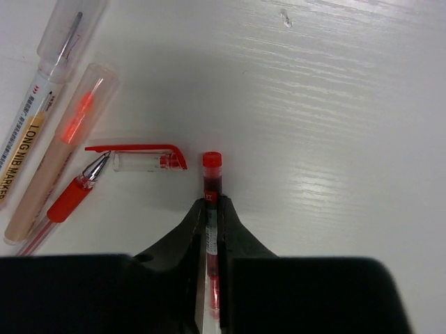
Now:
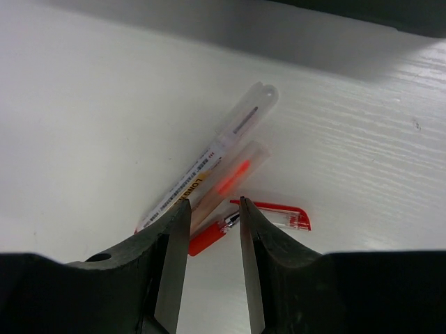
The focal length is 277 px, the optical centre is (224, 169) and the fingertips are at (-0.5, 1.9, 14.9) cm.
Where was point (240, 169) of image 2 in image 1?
[82, 105]
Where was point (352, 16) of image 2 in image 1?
out of view
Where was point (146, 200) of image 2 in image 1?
out of view
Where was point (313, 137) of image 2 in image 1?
[168, 49]
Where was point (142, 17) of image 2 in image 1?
out of view
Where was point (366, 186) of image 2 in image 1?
[241, 107]
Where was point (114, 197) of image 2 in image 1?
out of view
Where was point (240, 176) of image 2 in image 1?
[86, 114]
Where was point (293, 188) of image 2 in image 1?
[158, 120]
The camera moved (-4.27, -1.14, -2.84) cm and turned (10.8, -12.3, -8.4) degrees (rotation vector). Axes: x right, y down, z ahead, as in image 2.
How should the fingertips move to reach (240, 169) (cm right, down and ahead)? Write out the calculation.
In image 1: (82, 105)
Lens distortion: small
Without the rotation = (82, 105) rotated by (-10.8, 12.3, 8.4) degrees = (159, 147)
Parallax in x = 159 - 240 = -81 px
Pixels from centre = 159 - 224 = -65 px
Depth = (focal length * move right - pixels from centre * move ahead) / parallax = (277 * (-4.27) - (-65) * (-2.84)) / (-81) = (-1182.79 - 184.6) / (-81) = -1367.39 / (-81) = 16.9 cm
Right of the camera = (x - centre x) * depth / focal length = (240 - 224) * 16.9 / 277 = 1.0 cm
Down from the camera = (y - centre y) * depth / focal length = (169 - 169) * 16.9 / 277 = 0.0 cm
Offset = (right, down, depth) - fingertips = (1.0, 0.0, 16.9) - (-0.5, 1.9, 14.9) = (1.5, -1.9, 2.0) cm
Between the fingers? no
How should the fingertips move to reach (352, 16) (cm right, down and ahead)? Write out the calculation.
In image 1: out of view, so can't triangulate
Depth by eye: about 13.9 cm
Right of the camera: about 6.6 cm
Down from the camera: about -7.8 cm
Offset = (right, down, depth) - fingertips = (6.6, -7.8, 13.9) - (-0.5, 1.9, 14.9) = (7.1, -9.7, -1.0) cm
Between the fingers? no
